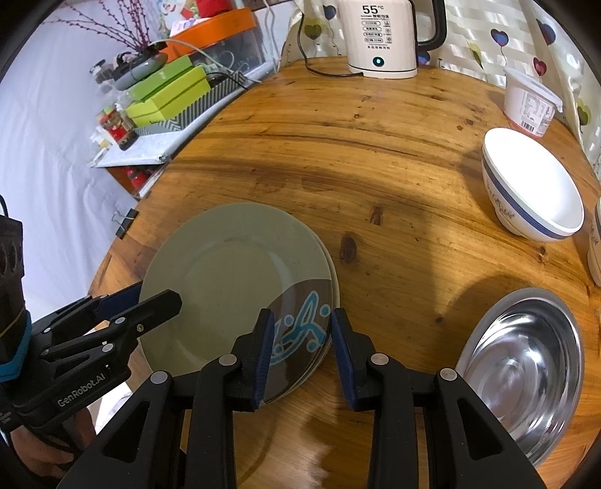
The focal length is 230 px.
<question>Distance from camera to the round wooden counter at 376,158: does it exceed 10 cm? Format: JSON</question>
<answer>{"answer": true}</answer>
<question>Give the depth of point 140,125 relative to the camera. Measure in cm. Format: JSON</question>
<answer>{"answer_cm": 47.0}</answer>
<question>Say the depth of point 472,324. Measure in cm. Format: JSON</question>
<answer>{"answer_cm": 12.4}</answer>
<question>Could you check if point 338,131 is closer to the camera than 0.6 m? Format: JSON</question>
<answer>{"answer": true}</answer>
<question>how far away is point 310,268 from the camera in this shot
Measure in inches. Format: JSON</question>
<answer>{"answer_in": 5.3}</answer>
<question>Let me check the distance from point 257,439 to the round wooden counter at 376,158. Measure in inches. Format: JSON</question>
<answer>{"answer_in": 10.7}</answer>
